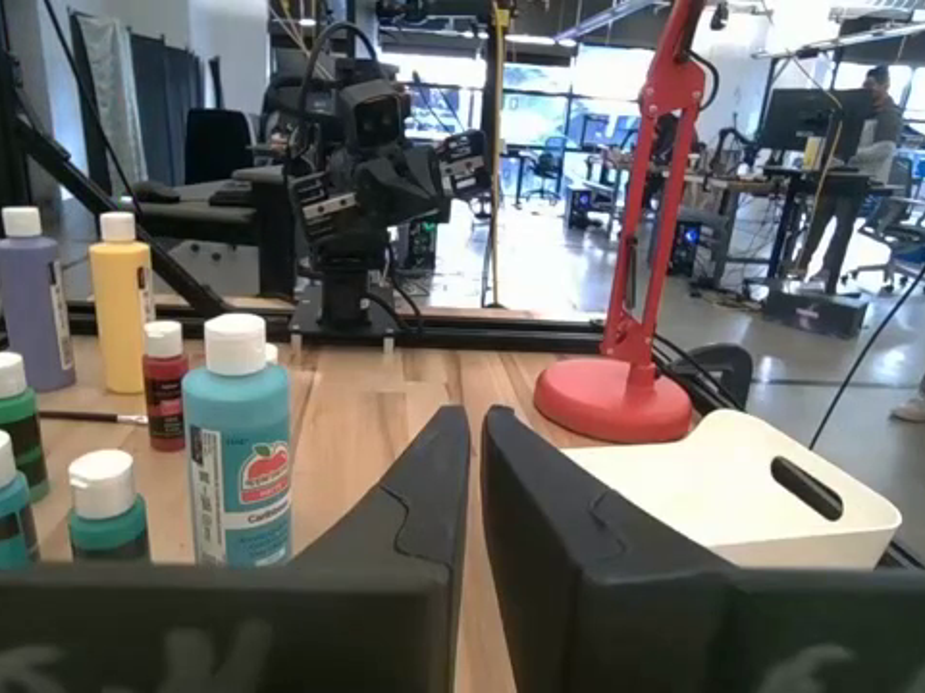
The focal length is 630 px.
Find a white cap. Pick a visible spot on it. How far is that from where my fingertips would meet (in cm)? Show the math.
Where the fingertips would meet: pixel (480, 456), depth ~ 10.9 cm
White cap: pixel (103, 470), depth ~ 28.5 cm
Forward = object depth - fingertip depth = 28.5 - 10.9 = 17.6 cm
Right of the fingertips ~ -15.6 cm
Down from the fingertips ~ 3.7 cm
Distance = sqrt(forward**2 + right**2 + down**2) = sqrt(17.6**2 + (-15.6)**2 + 3.7**2) = 23.8 cm
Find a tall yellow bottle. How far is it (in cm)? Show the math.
Position in the image: (120, 256)
Edges: (115, 212), (133, 394)
Span in the image = sqrt((133 - 115)**2 + (394 - 212)**2) = 183 px
True span ~ 16.6 cm
Distance from the camera = focal length * true span / span in the image = 630 * 16.6 / 183 = 57.1 cm
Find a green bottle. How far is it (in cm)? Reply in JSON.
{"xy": [4, 403], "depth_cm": 39.0}
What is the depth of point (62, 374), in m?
0.582
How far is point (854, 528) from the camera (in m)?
0.300
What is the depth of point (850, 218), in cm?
383.4
